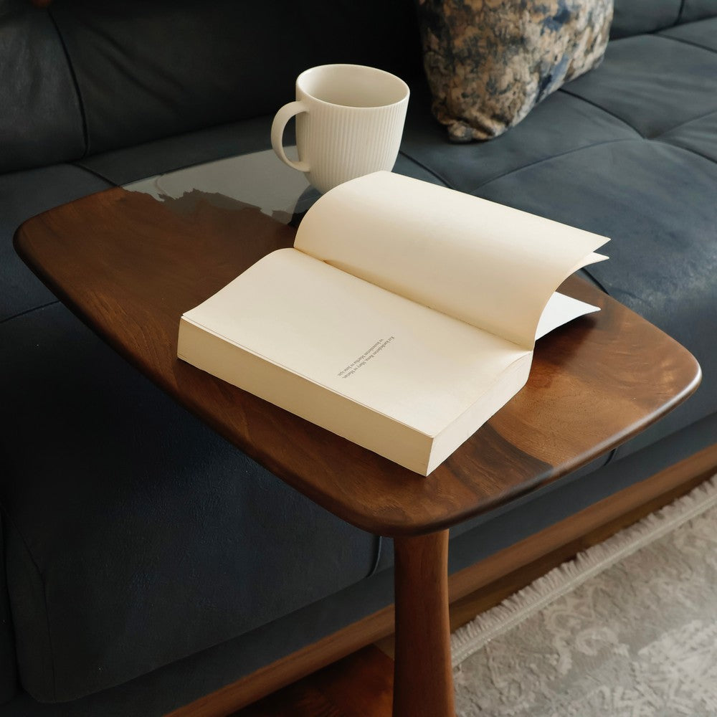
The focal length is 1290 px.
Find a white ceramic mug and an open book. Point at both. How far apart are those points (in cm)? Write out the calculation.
White ceramic mug: pixel (344, 122), depth: about 83.3 cm
Open book: pixel (396, 315), depth: about 72.0 cm
Gap across the image: about 13.2 cm
Depth gap = 83.3 - 72.0 = 11.3 cm
Straight-line distance = sqrt(gap across the image^2 + depth gap^2) = sqrt(13.2^2 + 11.3^2) = 17.4 cm
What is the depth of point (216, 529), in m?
0.85
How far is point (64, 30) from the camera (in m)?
1.18
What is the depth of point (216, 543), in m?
0.85
